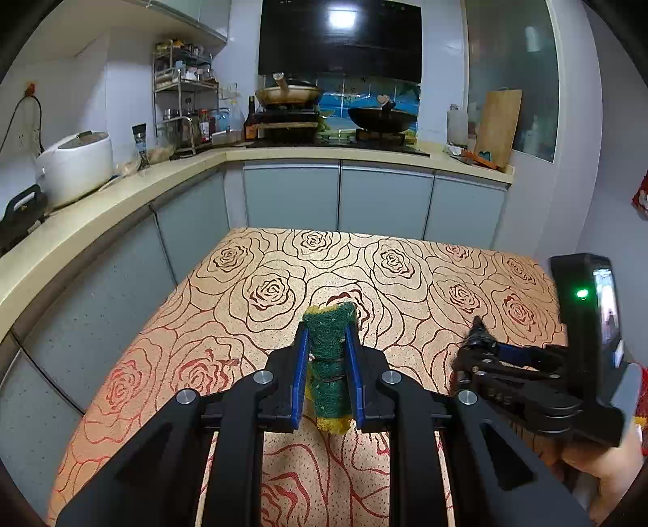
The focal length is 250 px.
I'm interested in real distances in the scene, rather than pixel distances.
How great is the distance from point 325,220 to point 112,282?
2.491 feet

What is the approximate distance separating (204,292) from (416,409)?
0.309 metres

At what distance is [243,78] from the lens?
1044 millimetres

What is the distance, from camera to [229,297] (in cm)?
30.0

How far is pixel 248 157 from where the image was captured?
819mm

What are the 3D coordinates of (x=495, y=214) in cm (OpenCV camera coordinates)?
(75.8, -24.2, 89.6)

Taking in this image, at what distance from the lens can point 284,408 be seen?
0.065 m

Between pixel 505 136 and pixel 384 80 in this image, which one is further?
pixel 384 80

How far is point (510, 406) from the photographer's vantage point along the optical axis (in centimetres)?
10.3

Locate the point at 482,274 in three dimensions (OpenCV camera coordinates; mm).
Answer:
(263, 9, 356)

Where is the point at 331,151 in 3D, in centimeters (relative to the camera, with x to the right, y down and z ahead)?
(2.8, -41.5, 81.4)

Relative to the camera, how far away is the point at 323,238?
1.429 ft

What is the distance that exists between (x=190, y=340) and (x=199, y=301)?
0.066 m

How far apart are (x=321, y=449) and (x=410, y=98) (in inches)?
60.22

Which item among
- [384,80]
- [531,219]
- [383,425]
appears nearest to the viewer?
[383,425]

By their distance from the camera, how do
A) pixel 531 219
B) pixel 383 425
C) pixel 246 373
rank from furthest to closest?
pixel 531 219
pixel 246 373
pixel 383 425

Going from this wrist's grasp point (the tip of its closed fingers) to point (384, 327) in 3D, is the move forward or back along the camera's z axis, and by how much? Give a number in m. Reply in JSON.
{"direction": "forward", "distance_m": 0.135}

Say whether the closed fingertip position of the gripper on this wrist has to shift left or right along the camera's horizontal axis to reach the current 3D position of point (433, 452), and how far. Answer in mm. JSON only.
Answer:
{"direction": "right", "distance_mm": 27}

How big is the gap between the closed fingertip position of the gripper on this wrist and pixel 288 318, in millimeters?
151

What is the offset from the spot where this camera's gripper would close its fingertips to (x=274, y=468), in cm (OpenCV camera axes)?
(-3.6, 11.1, 0.8)

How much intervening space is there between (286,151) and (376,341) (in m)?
0.776

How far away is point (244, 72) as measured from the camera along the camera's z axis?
1020 millimetres

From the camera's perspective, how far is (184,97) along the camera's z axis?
827 millimetres

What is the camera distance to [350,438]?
0.162 meters

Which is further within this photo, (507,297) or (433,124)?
(433,124)

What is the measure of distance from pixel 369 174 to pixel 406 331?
725 mm

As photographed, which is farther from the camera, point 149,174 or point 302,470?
point 149,174
